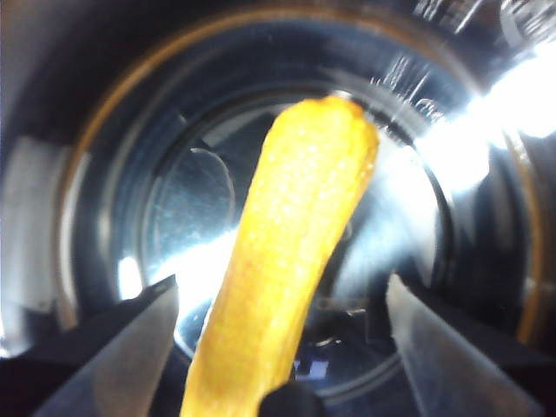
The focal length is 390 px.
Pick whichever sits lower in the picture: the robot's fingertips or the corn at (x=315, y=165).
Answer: The robot's fingertips.
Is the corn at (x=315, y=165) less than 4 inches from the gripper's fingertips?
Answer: Yes.
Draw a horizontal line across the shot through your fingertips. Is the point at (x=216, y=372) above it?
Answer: No.
